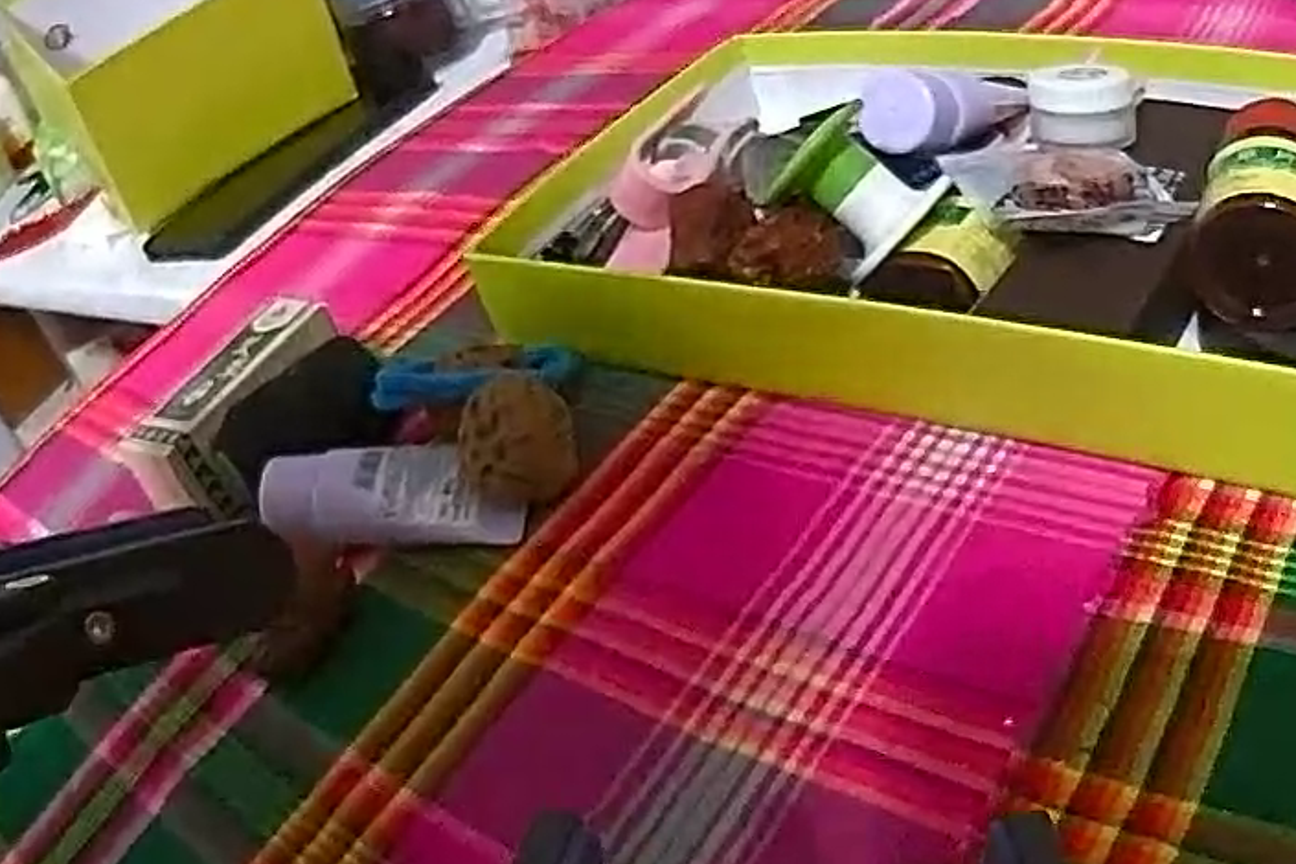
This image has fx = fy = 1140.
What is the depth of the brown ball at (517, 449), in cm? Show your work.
True size ~ 3.1 cm
Edges: (504, 374), (528, 506)
Size in the image = sqrt((528 - 504)**2 + (506 - 374)**2) = 134 px
Distance = focal length * true size / size in the image = 1140 * 3.1 / 134 = 26.4 cm
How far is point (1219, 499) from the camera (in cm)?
22.2
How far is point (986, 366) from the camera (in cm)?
23.4
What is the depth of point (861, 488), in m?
0.248
